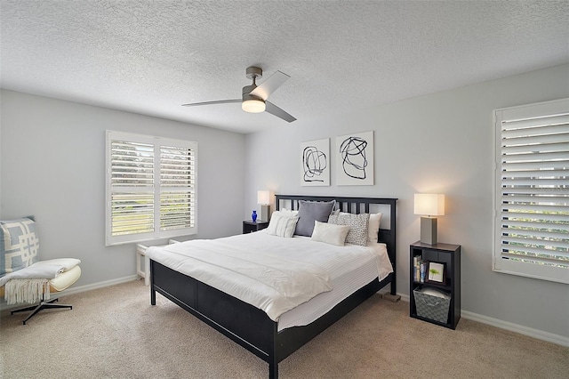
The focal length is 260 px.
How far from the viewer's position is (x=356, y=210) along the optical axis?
4027 millimetres

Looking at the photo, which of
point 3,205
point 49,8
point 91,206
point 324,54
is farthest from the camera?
point 91,206

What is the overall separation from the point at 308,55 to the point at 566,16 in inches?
74.4

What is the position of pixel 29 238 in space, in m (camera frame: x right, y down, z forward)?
(-3.13, 0.61, 3.19)

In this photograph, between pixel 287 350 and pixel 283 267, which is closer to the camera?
pixel 287 350

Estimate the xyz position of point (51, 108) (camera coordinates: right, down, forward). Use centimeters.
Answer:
(-318, -111, 354)

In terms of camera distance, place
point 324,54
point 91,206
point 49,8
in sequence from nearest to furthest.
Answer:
point 49,8 → point 324,54 → point 91,206

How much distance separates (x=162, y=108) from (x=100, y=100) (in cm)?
77

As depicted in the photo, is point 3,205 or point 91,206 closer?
point 3,205

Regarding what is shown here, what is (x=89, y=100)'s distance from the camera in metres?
3.61

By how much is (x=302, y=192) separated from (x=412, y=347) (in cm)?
290

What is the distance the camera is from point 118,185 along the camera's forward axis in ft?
13.3

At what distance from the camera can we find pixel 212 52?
7.73 feet

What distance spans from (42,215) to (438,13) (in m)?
4.91

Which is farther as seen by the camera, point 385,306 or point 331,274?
point 385,306

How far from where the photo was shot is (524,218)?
2.74 m

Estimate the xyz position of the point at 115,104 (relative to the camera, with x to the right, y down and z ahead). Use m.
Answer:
(-2.48, -1.24, 3.79)

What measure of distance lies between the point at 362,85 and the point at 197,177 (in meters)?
3.43

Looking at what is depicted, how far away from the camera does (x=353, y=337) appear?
8.60 ft

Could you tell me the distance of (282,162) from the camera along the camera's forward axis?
517 centimetres

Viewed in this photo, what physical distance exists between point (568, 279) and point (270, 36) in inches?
140

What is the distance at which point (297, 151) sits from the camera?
4.90 m

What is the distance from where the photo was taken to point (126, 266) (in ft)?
13.8
